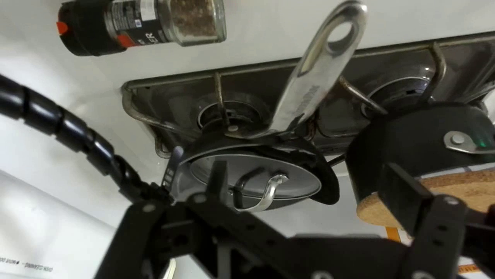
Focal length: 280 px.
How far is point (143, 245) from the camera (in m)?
0.09
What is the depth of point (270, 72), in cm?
30.2
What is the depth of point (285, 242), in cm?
8.4
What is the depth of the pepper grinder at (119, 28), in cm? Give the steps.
True span ≈ 12.3 cm
Edge pixels: (57, 28), (226, 28)
Span in pixels = 226 - 57 = 169 px
Depth = focal length × true span / span in pixels = 280 × 12.3 / 169 = 20.4 cm
